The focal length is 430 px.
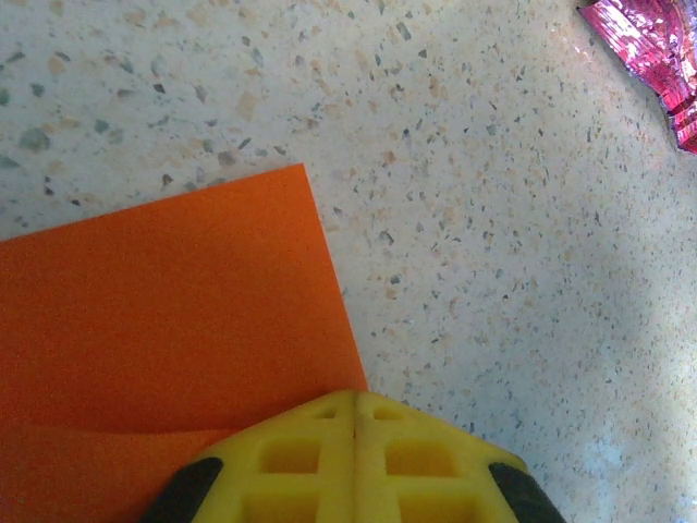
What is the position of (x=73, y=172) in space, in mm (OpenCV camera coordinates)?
(-43, -14, 65)

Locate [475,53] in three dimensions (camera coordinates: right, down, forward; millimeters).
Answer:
(37, -60, 122)

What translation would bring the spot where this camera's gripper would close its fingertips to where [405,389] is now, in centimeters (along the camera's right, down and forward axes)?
(1.3, -0.2, 1.4)

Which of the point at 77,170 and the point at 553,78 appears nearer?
the point at 77,170

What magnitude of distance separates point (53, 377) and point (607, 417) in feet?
0.637

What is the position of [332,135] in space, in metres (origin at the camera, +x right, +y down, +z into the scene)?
(-0.003, -0.028, 0.093)

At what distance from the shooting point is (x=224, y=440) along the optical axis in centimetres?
6.9

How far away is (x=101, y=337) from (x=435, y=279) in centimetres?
7.7

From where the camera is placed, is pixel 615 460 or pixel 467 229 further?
pixel 615 460

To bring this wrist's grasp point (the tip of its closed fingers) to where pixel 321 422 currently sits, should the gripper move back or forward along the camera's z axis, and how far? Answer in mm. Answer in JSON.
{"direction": "back", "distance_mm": 18}

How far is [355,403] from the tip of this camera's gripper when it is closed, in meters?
0.012

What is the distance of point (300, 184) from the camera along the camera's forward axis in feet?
0.288

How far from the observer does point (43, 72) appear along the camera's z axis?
0.206 ft

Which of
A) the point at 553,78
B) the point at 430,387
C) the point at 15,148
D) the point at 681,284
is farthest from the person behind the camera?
the point at 681,284

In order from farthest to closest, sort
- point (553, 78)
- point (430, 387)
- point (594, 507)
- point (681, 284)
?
point (681, 284) > point (594, 507) > point (553, 78) > point (430, 387)

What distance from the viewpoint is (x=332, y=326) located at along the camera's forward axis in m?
0.093

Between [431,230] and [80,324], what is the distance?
8.1 centimetres

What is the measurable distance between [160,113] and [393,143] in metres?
0.054

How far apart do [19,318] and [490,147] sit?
119mm

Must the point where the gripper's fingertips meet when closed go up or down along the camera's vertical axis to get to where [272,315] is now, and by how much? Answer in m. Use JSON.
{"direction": "up", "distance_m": 0.023}

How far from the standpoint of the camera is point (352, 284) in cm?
9.7

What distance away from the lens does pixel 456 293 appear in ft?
0.388

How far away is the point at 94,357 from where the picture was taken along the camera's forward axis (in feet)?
0.223

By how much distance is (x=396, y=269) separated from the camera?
0.105 meters

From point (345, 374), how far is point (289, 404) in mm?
15

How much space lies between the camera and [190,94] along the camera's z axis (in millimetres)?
75

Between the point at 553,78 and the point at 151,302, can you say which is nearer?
the point at 151,302
